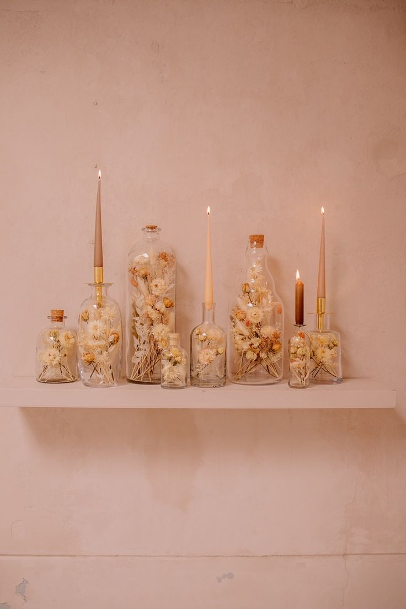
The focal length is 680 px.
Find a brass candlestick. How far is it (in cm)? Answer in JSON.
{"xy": [99, 282], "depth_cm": 156.1}
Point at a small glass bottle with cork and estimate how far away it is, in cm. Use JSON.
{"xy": [57, 351], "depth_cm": 156.1}
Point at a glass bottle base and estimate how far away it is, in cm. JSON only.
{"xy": [256, 382], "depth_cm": 157.7}
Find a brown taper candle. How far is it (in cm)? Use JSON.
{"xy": [98, 230], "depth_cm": 155.8}
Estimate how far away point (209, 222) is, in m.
1.637
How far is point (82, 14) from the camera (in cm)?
169.2
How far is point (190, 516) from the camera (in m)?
1.693
